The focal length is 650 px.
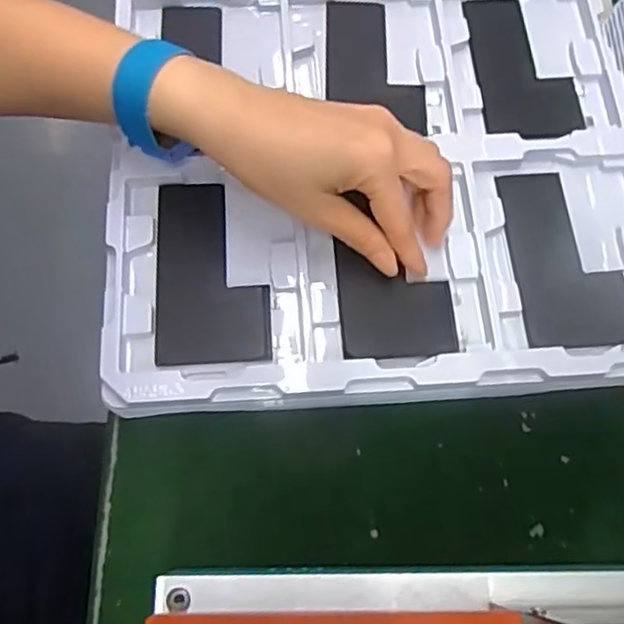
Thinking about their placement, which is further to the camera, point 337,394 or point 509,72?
point 509,72

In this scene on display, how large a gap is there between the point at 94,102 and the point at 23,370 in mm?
338

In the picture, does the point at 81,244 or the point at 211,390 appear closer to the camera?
the point at 211,390

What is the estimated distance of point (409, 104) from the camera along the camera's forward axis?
1.334 ft

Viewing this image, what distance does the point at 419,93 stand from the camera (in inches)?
16.06

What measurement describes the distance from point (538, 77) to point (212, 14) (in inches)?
8.58

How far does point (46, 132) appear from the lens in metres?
0.53

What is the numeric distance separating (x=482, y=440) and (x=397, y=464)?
51 mm

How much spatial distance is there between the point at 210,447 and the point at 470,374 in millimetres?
148

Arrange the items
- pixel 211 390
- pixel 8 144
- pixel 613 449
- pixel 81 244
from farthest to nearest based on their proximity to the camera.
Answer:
1. pixel 81 244
2. pixel 8 144
3. pixel 613 449
4. pixel 211 390

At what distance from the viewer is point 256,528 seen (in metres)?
0.36

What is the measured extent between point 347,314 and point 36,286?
0.36 meters

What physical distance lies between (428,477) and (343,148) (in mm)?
187

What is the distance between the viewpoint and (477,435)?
37.5cm

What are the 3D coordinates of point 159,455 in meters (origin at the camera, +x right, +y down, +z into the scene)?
(-0.085, 0.079, 0.365)

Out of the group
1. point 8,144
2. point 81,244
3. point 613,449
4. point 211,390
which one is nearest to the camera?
point 211,390

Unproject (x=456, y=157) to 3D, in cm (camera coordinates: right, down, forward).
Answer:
(8.6, -9.2, 38.5)

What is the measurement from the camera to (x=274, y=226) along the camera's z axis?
37.2cm

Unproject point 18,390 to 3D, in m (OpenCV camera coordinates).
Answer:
(-0.266, 0.071, 0.594)

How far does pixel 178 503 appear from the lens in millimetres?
360

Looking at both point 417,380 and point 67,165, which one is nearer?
point 417,380

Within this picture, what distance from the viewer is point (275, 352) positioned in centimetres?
35.3

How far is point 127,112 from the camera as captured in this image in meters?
0.33
